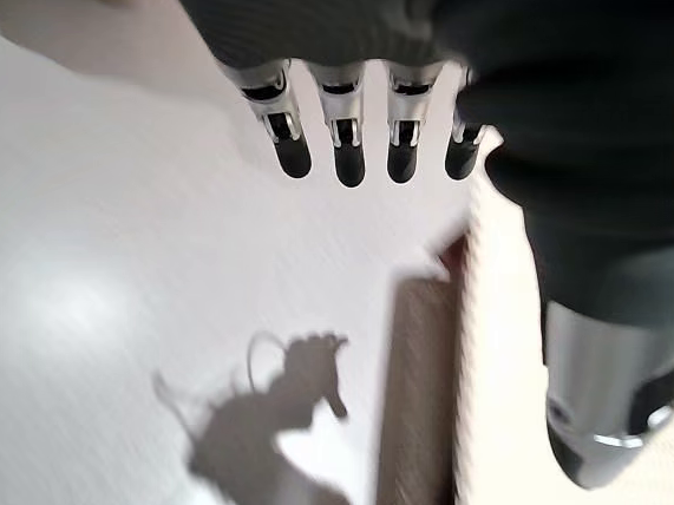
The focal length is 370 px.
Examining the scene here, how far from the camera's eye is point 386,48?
0.247 feet

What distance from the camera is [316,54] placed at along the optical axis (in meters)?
0.079

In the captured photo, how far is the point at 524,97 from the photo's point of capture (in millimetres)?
54

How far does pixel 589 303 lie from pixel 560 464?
6.9 centimetres

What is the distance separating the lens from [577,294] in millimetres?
65

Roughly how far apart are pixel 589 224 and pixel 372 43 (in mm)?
52

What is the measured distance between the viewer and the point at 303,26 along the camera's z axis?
74mm

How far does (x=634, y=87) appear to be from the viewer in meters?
0.045

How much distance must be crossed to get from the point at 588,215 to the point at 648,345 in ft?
0.099

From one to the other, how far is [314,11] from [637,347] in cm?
8.5

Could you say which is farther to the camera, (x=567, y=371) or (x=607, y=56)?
(x=567, y=371)

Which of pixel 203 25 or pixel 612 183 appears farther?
pixel 203 25

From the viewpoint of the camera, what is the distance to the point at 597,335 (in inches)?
2.62

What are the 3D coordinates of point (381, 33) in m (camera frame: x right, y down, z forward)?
(0.008, -0.040, 0.071)

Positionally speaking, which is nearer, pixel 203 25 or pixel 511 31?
pixel 511 31

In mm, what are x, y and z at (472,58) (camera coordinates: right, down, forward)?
(21, -30, 58)

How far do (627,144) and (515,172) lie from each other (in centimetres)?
1.7

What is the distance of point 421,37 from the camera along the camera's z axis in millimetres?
68

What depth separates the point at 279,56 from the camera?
82mm

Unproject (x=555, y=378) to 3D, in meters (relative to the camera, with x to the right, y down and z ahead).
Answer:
(0.051, 0.029, 0.083)
